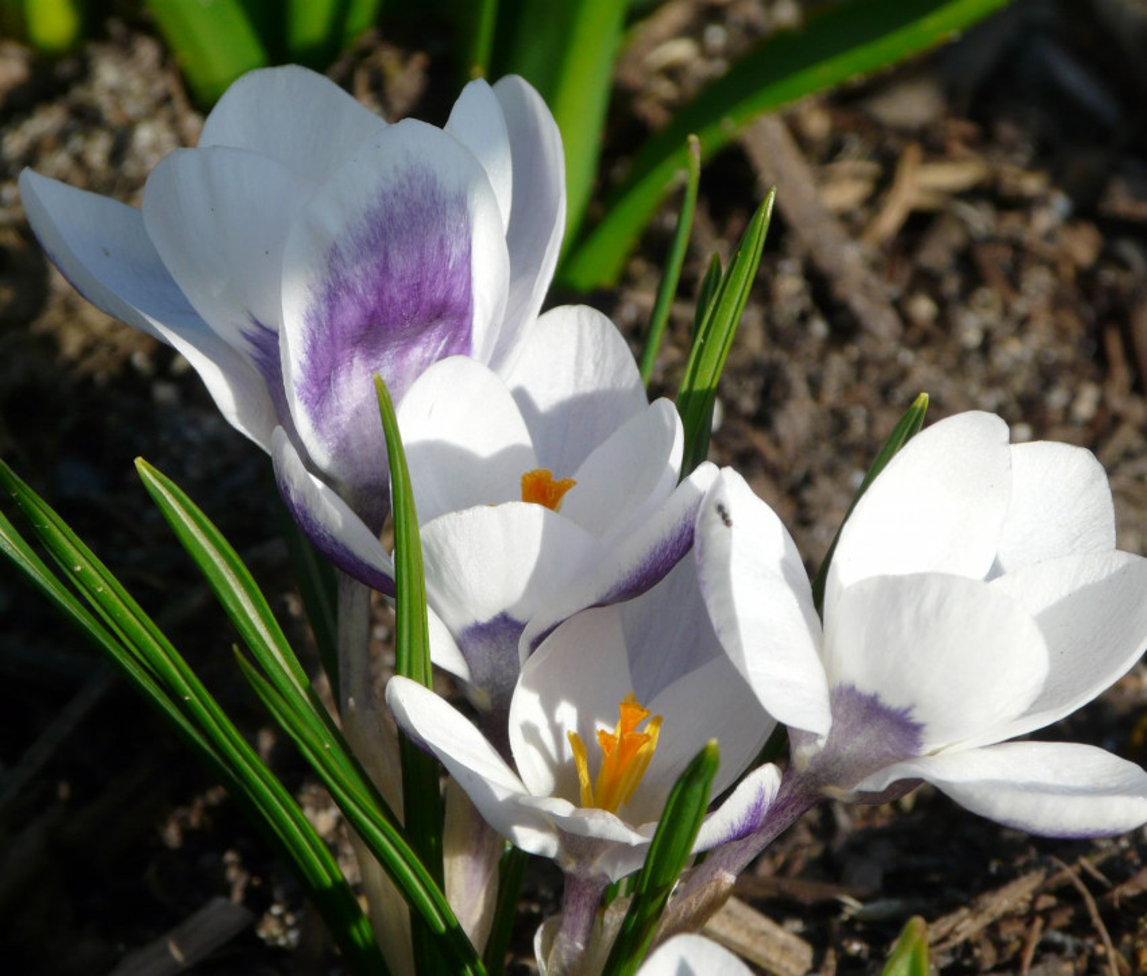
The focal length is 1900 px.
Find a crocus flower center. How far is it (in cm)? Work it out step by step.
Position in the image: (617, 756)
Edges: (590, 806), (644, 708)
Apparent size = √((644 − 590)² + (806 − 708)²) = 112 px
True size ≈ 1.0 cm
Depth = focal length × true size ÷ apparent size = 1900 × 1.0 ÷ 112 = 17.0 cm
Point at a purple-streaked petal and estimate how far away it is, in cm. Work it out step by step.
Position in the image: (385, 288)
Edges: (323, 469), (441, 131)
Apparent size = √((441 − 323)² + (469 − 131)²) = 358 px
True size ≈ 3.2 cm
Depth = focal length × true size ÷ apparent size = 1900 × 3.2 ÷ 358 = 17.0 cm
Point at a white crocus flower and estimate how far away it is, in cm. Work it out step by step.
Position in the image: (324, 269)
Edges: (109, 313), (563, 216)
Apparent size = √((563 − 109)² + (313 − 216)²) = 464 px
True size ≈ 4.3 cm
Depth = focal length × true size ÷ apparent size = 1900 × 4.3 ÷ 464 = 17.6 cm
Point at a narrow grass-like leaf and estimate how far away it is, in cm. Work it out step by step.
Position in the image: (718, 338)
Edges: (683, 475), (769, 192)
Apparent size = √((769 − 683)² + (475 − 192)²) = 296 px
True size ≈ 3.1 cm
Depth = focal length × true size ÷ apparent size = 1900 × 3.1 ÷ 296 = 19.9 cm
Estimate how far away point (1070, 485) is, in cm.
18.1
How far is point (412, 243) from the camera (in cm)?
17.1
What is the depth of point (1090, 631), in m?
0.167
